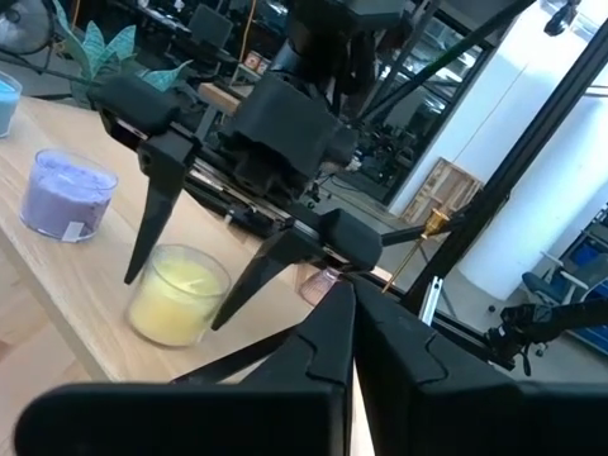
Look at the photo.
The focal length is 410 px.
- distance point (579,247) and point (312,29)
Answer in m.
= 4.59
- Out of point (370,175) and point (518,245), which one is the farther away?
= point (518,245)
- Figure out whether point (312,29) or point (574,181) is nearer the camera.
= point (312,29)
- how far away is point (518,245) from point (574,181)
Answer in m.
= 0.72
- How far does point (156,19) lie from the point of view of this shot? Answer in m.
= 3.82
